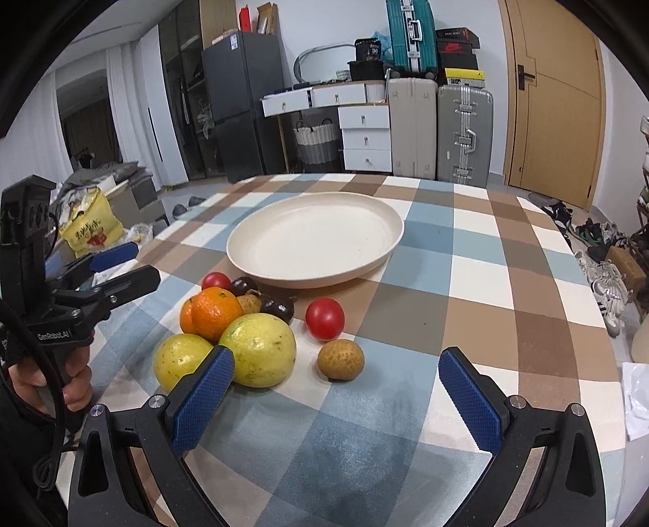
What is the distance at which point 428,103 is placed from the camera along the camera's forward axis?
1.309 meters

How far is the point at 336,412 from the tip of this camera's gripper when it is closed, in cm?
6.8

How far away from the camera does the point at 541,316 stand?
0.637 ft

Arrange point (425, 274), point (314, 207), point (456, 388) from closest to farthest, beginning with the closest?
point (456, 388) < point (425, 274) < point (314, 207)

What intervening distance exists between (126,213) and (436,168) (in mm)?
2140

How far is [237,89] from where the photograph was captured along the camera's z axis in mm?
1652

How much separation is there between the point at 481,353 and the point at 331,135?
2.152 metres

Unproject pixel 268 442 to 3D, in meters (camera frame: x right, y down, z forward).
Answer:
(-0.049, 0.116, 0.146)

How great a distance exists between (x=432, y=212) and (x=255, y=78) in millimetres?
2296

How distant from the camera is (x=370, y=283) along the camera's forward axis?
0.865ft

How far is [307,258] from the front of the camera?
0.996 feet

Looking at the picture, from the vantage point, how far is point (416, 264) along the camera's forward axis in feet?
0.914

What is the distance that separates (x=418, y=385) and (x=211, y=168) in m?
3.237

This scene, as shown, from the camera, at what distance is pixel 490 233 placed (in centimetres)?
31.4

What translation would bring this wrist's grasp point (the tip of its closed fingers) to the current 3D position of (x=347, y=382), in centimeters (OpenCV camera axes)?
(0.7, 4.2, 5.1)

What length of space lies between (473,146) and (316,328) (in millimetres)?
1791

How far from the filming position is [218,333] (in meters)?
0.176

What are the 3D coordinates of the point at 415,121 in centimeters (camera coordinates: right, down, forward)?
(56.0, -113.3, 144.7)

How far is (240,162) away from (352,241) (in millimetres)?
2425

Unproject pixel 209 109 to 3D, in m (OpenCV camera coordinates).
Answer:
(-1.422, -1.914, 2.028)

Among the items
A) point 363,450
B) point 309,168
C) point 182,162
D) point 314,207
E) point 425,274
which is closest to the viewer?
point 363,450

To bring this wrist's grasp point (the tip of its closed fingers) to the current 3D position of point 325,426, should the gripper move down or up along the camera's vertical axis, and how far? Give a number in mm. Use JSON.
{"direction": "down", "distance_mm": 67}

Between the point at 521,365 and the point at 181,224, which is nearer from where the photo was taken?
the point at 521,365

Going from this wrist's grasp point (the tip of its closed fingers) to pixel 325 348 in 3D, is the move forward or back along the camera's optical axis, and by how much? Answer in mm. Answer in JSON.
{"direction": "forward", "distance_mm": 48}

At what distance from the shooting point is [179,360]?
143 millimetres

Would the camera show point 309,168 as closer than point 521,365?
No

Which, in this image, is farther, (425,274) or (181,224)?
(181,224)
